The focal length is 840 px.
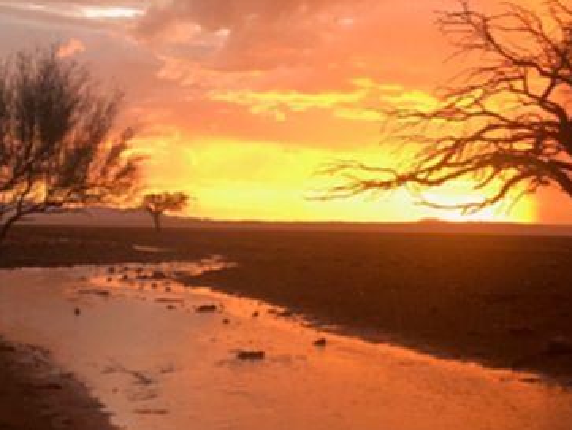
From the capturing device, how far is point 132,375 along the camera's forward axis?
57.4 feet

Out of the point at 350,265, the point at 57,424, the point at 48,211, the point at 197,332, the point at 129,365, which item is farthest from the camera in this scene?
the point at 48,211

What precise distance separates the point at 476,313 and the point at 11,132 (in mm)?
43780

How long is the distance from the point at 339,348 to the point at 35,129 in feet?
145

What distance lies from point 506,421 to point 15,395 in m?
8.15

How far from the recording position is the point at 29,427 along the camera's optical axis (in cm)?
1249

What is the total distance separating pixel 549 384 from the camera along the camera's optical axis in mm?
15952

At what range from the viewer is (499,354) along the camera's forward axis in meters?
19.1

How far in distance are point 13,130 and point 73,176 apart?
17.1ft

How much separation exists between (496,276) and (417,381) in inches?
802

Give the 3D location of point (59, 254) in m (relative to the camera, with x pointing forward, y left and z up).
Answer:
(65.99, 16.46, -2.93)

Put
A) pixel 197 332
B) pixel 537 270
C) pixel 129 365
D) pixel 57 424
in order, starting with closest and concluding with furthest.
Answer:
pixel 57 424 → pixel 129 365 → pixel 197 332 → pixel 537 270

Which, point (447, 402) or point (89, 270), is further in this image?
point (89, 270)

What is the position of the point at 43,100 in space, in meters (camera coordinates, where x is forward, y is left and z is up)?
(60.91, 16.28, 7.85)

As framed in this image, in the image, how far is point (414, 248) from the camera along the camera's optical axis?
74356 mm

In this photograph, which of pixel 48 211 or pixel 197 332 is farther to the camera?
pixel 48 211

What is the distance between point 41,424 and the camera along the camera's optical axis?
12.8 meters

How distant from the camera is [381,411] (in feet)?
45.8

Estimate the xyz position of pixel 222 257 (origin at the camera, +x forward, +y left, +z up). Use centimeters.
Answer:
(6493, 456, -323)

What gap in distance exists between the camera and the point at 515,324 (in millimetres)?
22152

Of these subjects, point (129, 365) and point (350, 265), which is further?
point (350, 265)

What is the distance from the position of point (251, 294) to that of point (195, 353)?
51.3 feet

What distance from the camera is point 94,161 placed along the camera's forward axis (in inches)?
2583
